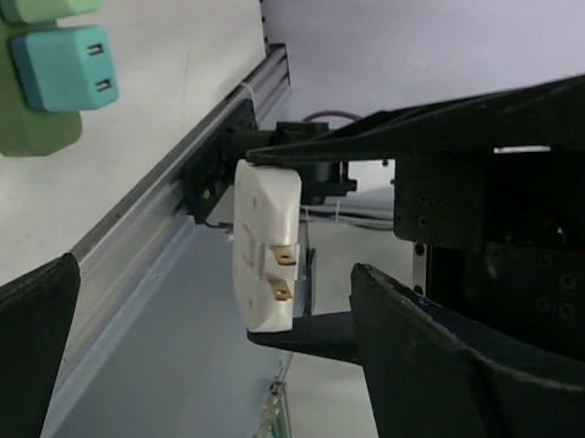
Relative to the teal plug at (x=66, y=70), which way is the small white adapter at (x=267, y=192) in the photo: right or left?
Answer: right
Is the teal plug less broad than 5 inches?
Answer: yes
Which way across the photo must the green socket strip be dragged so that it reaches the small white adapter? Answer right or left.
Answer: right
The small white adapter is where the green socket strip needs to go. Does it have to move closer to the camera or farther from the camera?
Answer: closer
